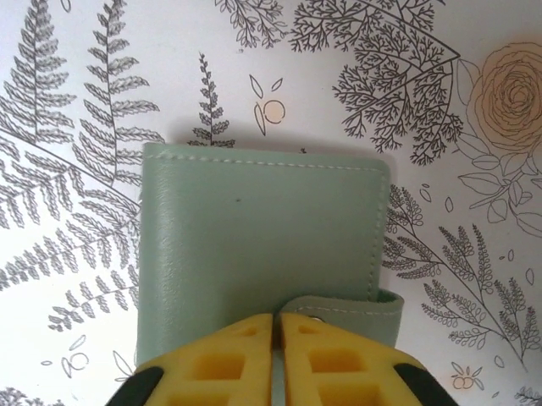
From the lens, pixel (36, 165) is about 3.9 inches away.
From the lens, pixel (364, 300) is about 4.3 inches away.
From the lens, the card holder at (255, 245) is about 3.9 inches away.
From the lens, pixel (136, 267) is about 4.2 inches away.
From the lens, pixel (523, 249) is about 5.0 inches away.
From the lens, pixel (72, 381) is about 4.3 inches away.
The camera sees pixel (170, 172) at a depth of 3.6 inches.
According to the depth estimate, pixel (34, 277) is 4.1 inches from the camera.
